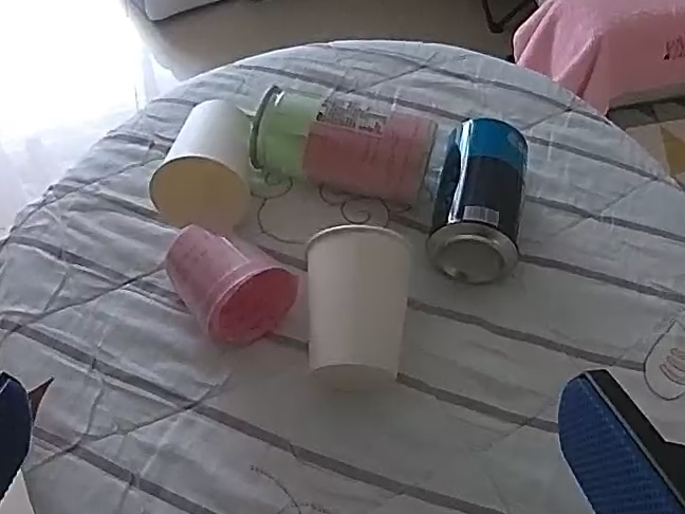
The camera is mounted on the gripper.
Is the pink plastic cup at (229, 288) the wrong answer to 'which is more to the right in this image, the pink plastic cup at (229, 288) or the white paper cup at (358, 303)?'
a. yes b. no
a
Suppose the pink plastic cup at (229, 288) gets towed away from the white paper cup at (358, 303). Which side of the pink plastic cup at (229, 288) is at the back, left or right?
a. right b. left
a
